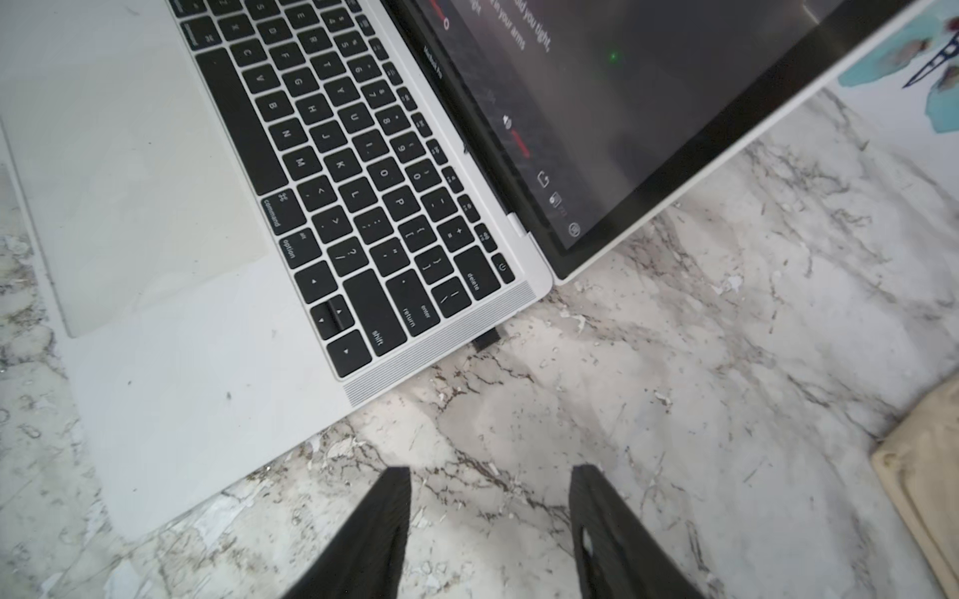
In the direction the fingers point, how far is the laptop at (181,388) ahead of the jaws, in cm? 5
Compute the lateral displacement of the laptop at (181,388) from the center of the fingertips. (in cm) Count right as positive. -13
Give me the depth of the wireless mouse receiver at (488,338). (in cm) 17
